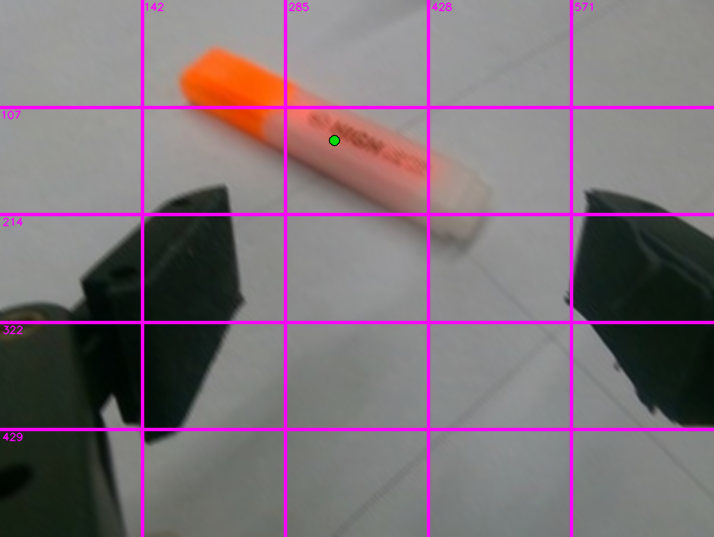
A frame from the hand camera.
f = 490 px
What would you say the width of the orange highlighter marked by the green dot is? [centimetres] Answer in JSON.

{"result_cm": 2.3}

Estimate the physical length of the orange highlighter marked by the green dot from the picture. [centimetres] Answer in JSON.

{"result_cm": 12.1}

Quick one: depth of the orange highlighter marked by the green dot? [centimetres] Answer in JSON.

{"result_cm": 16.7}

